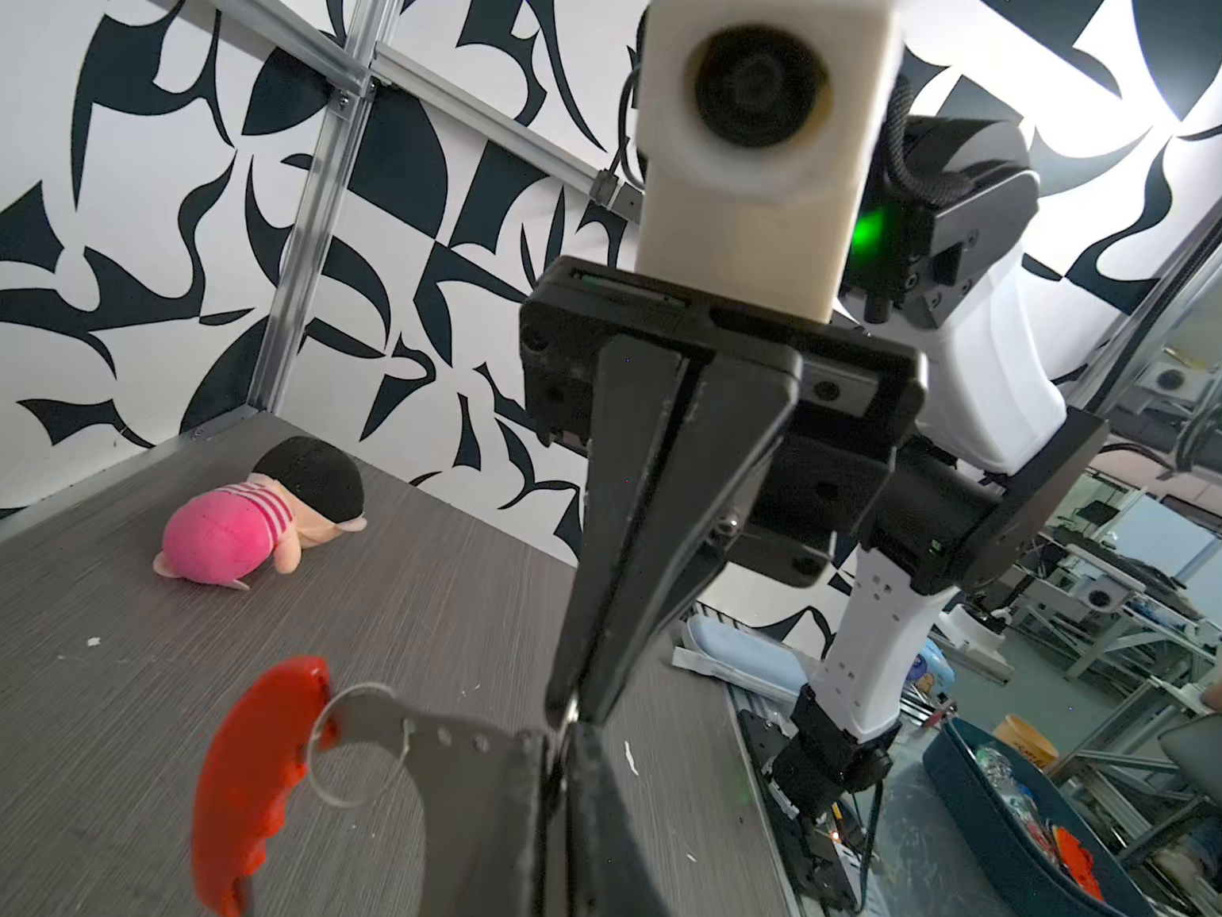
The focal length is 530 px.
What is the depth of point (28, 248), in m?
0.381
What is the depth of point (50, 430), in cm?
46.2
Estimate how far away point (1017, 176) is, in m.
0.192
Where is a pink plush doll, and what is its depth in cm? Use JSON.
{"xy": [297, 504], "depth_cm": 50.6}
